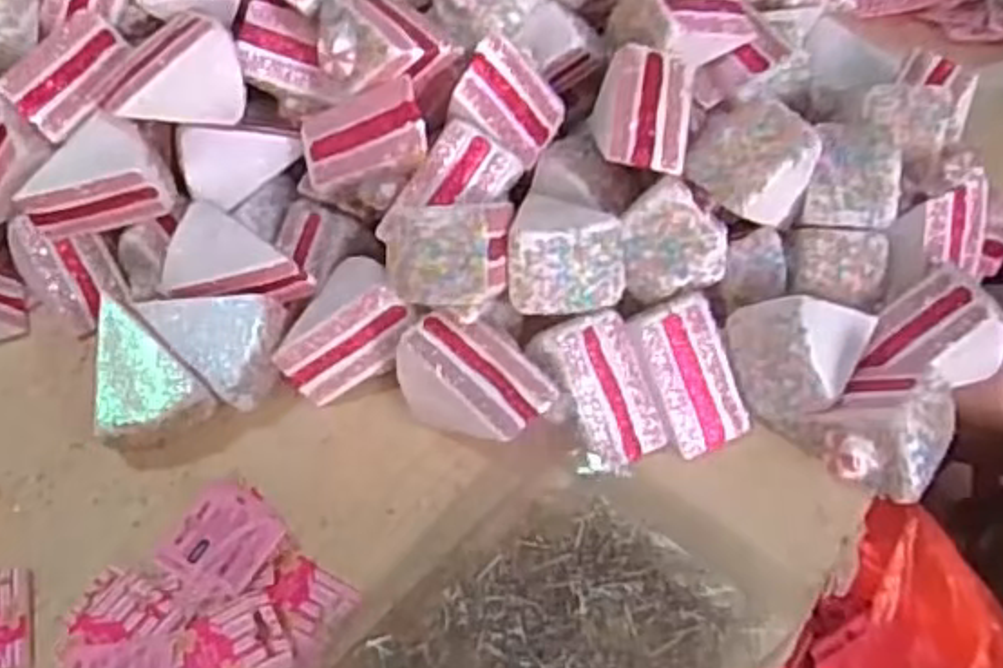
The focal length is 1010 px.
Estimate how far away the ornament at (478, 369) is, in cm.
60.2
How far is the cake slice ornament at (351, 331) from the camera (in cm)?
65.2
